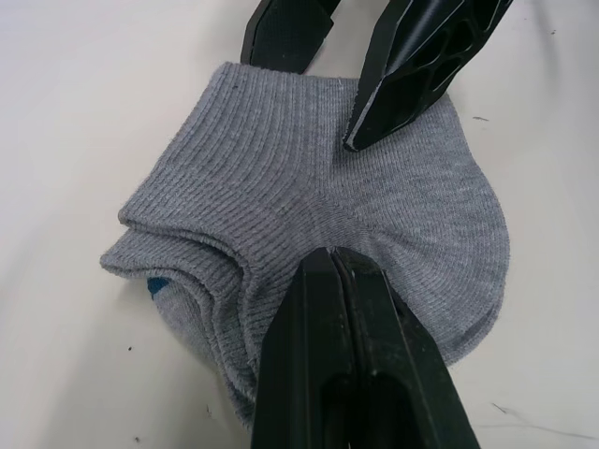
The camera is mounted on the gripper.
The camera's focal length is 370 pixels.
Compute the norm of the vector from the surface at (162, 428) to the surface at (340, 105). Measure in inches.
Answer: ~4.4 inches
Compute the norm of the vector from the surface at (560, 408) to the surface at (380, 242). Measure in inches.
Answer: ~2.6 inches
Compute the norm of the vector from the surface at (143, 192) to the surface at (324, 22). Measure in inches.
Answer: ~4.4 inches
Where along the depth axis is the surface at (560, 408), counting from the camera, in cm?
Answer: ~9.7 centimetres
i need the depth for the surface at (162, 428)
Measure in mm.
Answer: ~97 millimetres
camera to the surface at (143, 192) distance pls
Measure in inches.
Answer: ~3.7 inches
